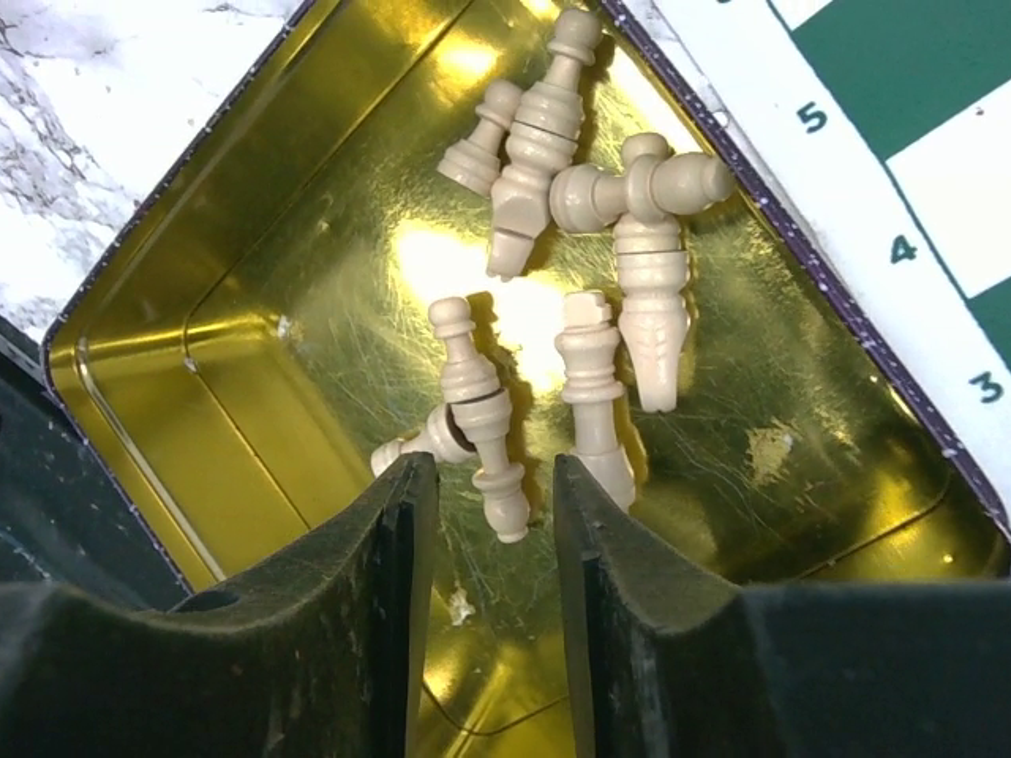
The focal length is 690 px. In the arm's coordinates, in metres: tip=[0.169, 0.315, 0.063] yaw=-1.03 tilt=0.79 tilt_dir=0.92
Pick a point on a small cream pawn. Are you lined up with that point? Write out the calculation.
Small cream pawn: at (469, 165)
Going straight down, the gripper lands at: (554, 428)
Gap right in the image: about -0.017 m
Gap up in the image: about 0.069 m
Image right, in the arm's axes = (cos(yaw), sin(yaw)) = (cos(-1.03), sin(-1.03)) = (0.515, -0.857)
Image up, in the arm's axes = (-sin(yaw), cos(yaw)) = (0.857, 0.515)
Move = gap right * image right + gap up * image up = -0.017 * (0.515, -0.857) + 0.069 * (0.857, 0.515) = (0.050, 0.050) m
Target = tip + move = (0.169, 0.315) + (0.050, 0.050) = (0.219, 0.365) m
Distance to move = sqrt(0.050^2 + 0.050^2) = 0.071 m
Lined up (within 0.02 m)? 0.071 >= 0.02, so no
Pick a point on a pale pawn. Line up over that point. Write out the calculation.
Pale pawn: at (539, 146)
Going straight down, the gripper lands at: (554, 428)
Gap right in the image: about 0.002 m
Gap up in the image: about 0.072 m
Image right, in the arm's axes = (cos(yaw), sin(yaw)) = (cos(-1.03), sin(-1.03)) = (0.515, -0.857)
Image up, in the arm's axes = (-sin(yaw), cos(yaw)) = (0.857, 0.515)
Move = gap right * image right + gap up * image up = 0.002 * (0.515, -0.857) + 0.072 * (0.857, 0.515) = (0.063, 0.035) m
Target = tip + move = (0.169, 0.315) + (0.063, 0.035) = (0.232, 0.350) m
Distance to move = sqrt(0.063^2 + 0.035^2) = 0.072 m
Lined up before the move (within 0.02 m)? 0.072 >= 0.02, so no
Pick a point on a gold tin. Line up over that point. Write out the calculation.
Gold tin: at (245, 354)
Going straight down, the gripper lands at: (554, 428)
Gap right in the image: about -0.104 m
Gap up in the image: about 0.018 m
Image right, in the arm's axes = (cos(yaw), sin(yaw)) = (cos(-1.03), sin(-1.03)) = (0.515, -0.857)
Image up, in the arm's axes = (-sin(yaw), cos(yaw)) = (0.857, 0.515)
Move = gap right * image right + gap up * image up = -0.104 * (0.515, -0.857) + 0.018 * (0.857, 0.515) = (-0.038, 0.098) m
Target = tip + move = (0.169, 0.315) + (-0.038, 0.098) = (0.131, 0.413) m
Distance to move = sqrt((-0.038)^2 + 0.098^2) = 0.105 m
Lined up before the move (within 0.02 m)? 0.105 >= 0.02, so no
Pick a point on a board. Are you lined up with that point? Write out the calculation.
Board: at (958, 127)
Going straight down, the gripper lands at: (554, 428)
Gap right in the image: about 0.092 m
Gap up in the image: about 0.073 m
Image right, in the arm's axes = (cos(yaw), sin(yaw)) = (cos(-1.03), sin(-1.03)) = (0.515, -0.857)
Image up, in the arm's axes = (-sin(yaw), cos(yaw)) = (0.857, 0.515)
Move = gap right * image right + gap up * image up = 0.092 * (0.515, -0.857) + 0.073 * (0.857, 0.515) = (0.110, -0.041) m
Target = tip + move = (0.169, 0.315) + (0.110, -0.041) = (0.279, 0.274) m
Distance to move = sqrt(0.110^2 + (-0.041)^2) = 0.117 m
Lined up (within 0.02 m)? 0.117 >= 0.02, so no
